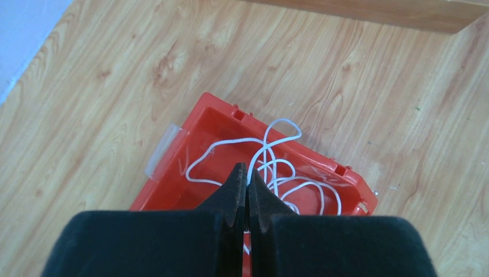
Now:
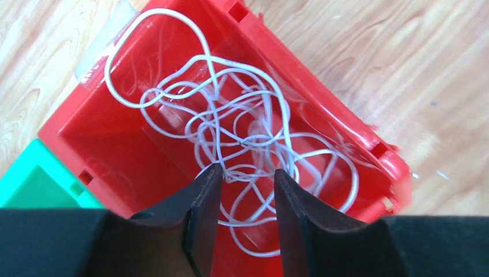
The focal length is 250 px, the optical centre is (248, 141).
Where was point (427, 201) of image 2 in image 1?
[391, 209]
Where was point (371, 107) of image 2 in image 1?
[331, 155]
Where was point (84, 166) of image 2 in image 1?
hidden
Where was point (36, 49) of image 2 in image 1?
[81, 171]
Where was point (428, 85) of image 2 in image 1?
[361, 131]
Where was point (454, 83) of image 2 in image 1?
[376, 127]
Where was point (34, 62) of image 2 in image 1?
[80, 182]
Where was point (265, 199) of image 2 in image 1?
hidden
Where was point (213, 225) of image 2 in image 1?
on the gripper
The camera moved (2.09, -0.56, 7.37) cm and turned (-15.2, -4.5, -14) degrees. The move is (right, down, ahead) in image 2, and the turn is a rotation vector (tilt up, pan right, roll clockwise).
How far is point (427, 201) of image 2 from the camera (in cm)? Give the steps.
Same point in image 1: (391, 209)
Lens distortion: small
Corrected for the turn = (391, 209) rotated by (15.2, 4.5, 14) degrees = (397, 177)
Parallax in x = 397 - 427 = -30 px
Pixels from centre = 397 - 248 = 149 px
Depth = (focal length · move right - pixels from centre · move ahead) / parallax = (250 · 2.09 - 149 · 7.37) / (-30) = (522.5 - 1098.13) / (-30) = -575.63 / (-30) = 19.2 cm
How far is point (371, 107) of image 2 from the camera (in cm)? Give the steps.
Same point in image 1: (331, 155)
Lens distortion: small
Corrected for the turn = (331, 155) rotated by (15.2, 4.5, 14) degrees = (356, 111)
Parallax in x = 356 - 371 = -15 px
Pixels from centre = 356 - 248 = 108 px
Depth = (focal length · move right - pixels from centre · move ahead) / parallax = (250 · 2.09 - 108 · 7.37) / (-15) = (522.5 - 795.96) / (-15) = -273.46 / (-15) = 18.2 cm
